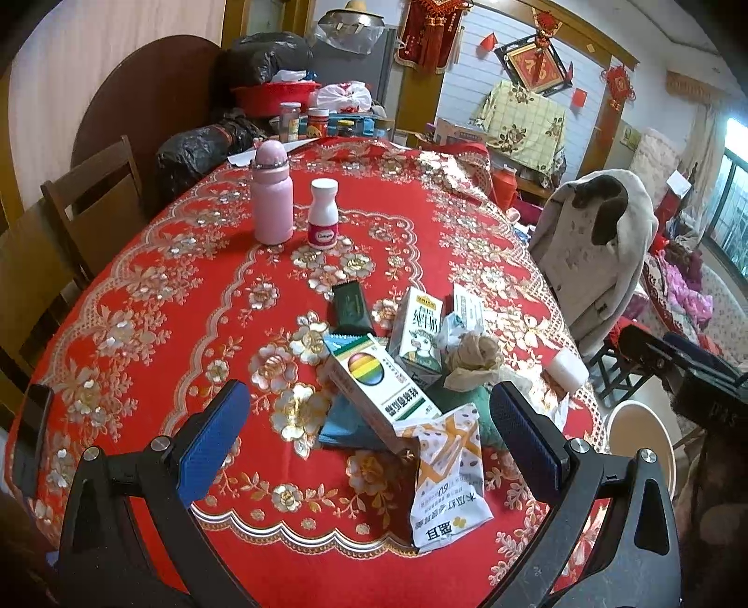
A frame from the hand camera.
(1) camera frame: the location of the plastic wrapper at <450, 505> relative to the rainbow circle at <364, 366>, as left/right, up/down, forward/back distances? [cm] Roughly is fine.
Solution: right by 7; down by 12; back by 5
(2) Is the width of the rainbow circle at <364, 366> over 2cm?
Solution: Yes.
